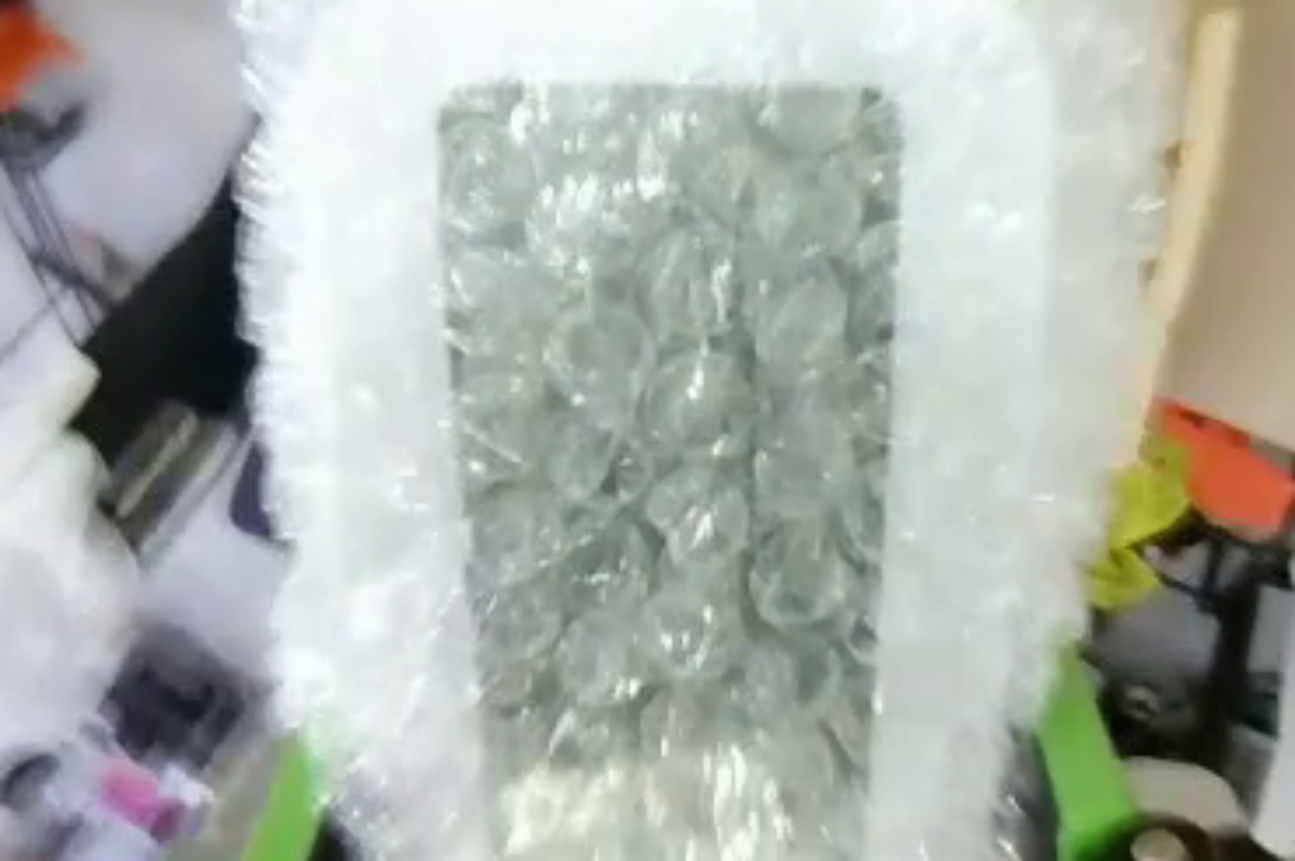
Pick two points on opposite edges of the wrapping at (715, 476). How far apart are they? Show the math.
Actual span: about 7.3 cm
Opposite edges: (271, 476), (1100, 476)
Span in pixels = 1100 - 271 = 829 px
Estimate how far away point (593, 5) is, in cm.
9.6
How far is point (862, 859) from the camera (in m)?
0.116
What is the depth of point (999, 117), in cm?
9.6
